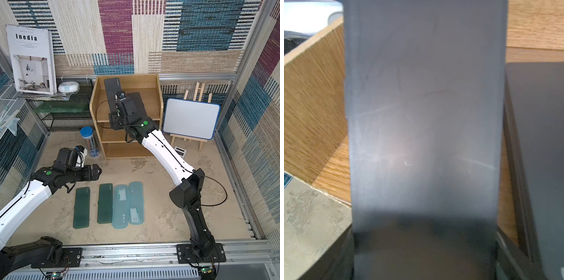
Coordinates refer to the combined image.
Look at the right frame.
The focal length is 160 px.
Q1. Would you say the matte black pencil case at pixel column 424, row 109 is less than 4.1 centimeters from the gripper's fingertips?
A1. no

